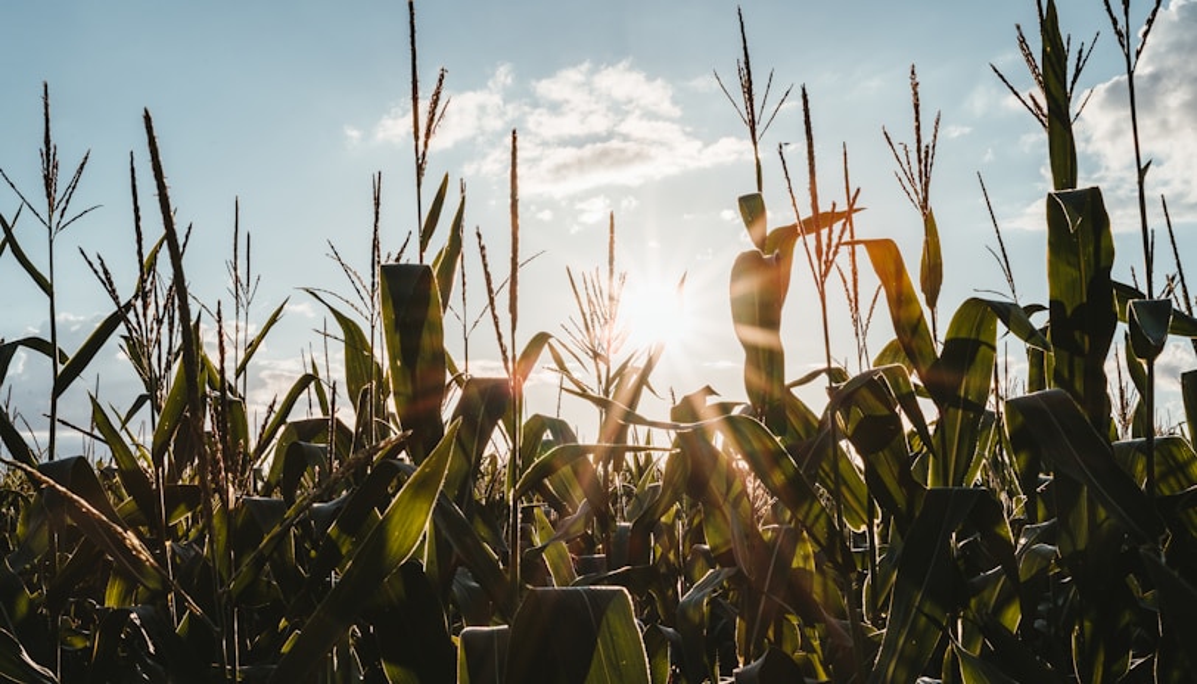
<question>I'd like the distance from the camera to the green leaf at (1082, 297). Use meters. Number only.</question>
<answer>1.56</answer>
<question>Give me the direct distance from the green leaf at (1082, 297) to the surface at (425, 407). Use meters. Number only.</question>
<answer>0.92</answer>
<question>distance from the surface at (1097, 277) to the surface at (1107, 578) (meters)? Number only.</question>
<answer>0.41</answer>
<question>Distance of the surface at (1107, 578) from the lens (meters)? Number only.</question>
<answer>1.51</answer>
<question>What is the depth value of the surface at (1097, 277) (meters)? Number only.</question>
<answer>1.56</answer>
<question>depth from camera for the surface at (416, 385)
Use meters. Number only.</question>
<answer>1.49</answer>
